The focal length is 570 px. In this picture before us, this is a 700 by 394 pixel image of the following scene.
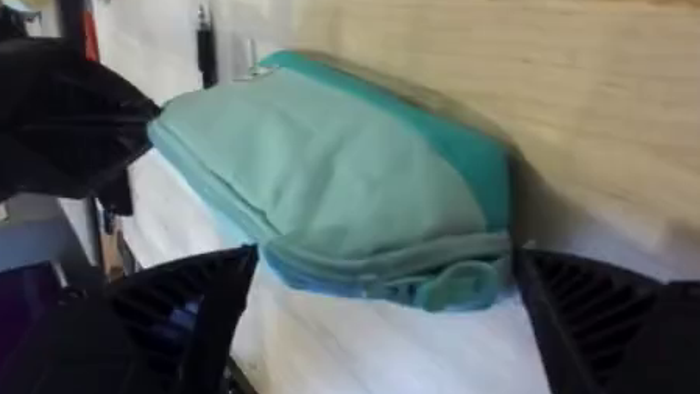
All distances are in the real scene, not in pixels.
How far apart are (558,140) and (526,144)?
0.61 inches

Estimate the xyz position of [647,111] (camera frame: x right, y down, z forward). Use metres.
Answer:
(0.094, -0.027, 0.176)

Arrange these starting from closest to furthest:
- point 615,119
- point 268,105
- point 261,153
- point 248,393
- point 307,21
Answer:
1. point 615,119
2. point 261,153
3. point 268,105
4. point 307,21
5. point 248,393

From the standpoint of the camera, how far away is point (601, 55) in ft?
0.610

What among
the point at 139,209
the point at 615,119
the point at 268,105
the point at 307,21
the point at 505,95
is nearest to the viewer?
the point at 615,119

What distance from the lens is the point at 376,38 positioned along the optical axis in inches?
11.40

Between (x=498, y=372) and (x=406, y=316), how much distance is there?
0.069 m

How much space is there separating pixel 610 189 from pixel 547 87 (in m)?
0.043

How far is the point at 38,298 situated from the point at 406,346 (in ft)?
6.340

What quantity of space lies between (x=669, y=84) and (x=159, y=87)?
578 millimetres

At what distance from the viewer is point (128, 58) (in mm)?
745

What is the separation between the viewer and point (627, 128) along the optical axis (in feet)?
0.598

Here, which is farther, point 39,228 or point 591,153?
point 39,228

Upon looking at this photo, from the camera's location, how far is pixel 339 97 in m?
0.263

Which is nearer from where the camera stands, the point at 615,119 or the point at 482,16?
the point at 615,119

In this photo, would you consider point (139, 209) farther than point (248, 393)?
Yes

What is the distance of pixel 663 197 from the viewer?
6.91 inches

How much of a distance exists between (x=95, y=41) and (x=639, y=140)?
89.8cm

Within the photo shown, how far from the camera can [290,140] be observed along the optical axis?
0.245 meters

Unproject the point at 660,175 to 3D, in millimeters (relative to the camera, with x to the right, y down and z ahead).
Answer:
(98, -7, 175)

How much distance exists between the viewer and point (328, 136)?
23.8 centimetres

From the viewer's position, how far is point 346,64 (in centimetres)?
31.7

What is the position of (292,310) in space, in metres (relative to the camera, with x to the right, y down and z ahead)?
(-0.045, 0.089, 0.447)
